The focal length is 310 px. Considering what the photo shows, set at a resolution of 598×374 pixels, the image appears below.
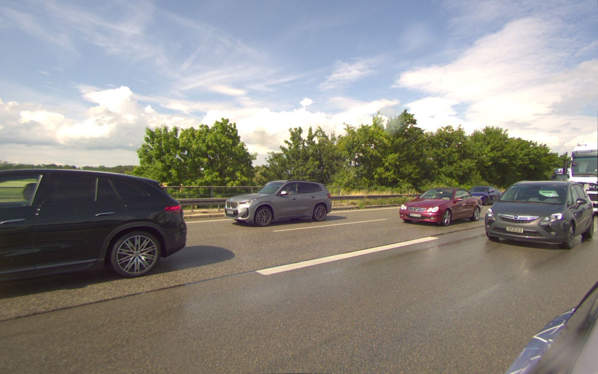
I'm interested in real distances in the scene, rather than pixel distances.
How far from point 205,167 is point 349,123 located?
16313 mm

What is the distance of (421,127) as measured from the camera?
3132 cm

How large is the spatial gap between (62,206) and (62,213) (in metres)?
0.11

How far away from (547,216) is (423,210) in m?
4.28

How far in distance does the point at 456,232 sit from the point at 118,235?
8.99 m

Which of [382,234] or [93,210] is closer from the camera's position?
[93,210]

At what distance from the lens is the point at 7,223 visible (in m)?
3.99

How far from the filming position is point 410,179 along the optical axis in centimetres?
3095

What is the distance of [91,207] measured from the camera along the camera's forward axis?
4551mm

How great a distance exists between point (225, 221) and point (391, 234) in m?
6.23

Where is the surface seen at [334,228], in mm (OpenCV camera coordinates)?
(1279, 1421, 10100)

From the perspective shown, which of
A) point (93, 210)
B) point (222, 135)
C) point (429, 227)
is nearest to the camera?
point (93, 210)

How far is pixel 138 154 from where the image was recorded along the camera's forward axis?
21577 mm

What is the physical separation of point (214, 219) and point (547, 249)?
35.0 ft

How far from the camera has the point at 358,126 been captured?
31245 millimetres

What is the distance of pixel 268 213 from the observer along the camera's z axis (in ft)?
35.5

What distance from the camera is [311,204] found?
12090mm

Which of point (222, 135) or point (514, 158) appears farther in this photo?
point (514, 158)

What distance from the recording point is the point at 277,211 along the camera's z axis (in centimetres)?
1115

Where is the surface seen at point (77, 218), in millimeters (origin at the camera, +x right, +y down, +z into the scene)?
(-3140, 493, 4454)

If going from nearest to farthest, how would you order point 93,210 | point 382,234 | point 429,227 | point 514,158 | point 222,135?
point 93,210 < point 382,234 < point 429,227 < point 222,135 < point 514,158

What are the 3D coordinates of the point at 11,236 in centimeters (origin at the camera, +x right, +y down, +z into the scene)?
(-367, 66, 401)

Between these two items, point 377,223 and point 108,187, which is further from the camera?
point 377,223
